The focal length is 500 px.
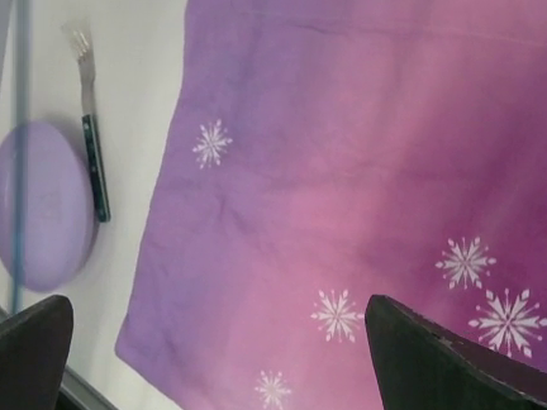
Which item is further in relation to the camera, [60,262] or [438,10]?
[60,262]

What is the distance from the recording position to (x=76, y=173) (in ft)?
1.74

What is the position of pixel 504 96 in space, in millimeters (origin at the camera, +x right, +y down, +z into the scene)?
(139, -65, 315)

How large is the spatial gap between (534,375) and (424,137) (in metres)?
0.26

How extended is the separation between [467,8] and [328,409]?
296 millimetres

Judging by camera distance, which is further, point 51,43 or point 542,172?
point 51,43

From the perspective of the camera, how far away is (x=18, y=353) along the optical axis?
0.10 meters

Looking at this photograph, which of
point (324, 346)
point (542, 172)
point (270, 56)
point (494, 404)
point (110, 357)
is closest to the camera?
point (494, 404)

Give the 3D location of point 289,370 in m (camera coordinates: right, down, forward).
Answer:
(0.013, 0.134, 0.397)

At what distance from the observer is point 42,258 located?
1.853 ft

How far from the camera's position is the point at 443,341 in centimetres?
10.9

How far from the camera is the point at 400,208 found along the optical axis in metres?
0.35

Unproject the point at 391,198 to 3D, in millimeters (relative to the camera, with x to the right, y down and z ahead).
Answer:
(81, -4, 351)

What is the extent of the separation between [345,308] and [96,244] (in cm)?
29.4

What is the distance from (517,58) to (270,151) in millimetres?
179

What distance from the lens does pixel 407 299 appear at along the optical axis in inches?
13.48

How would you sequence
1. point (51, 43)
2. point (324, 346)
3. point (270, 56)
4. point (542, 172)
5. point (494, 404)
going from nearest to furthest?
point (494, 404)
point (542, 172)
point (324, 346)
point (270, 56)
point (51, 43)

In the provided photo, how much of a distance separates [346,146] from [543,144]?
0.406 feet

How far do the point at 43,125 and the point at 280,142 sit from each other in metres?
0.31

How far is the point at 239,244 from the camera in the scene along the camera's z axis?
16.50 inches

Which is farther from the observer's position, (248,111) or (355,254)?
(248,111)

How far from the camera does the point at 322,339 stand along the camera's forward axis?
380mm

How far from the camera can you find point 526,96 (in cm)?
30.9
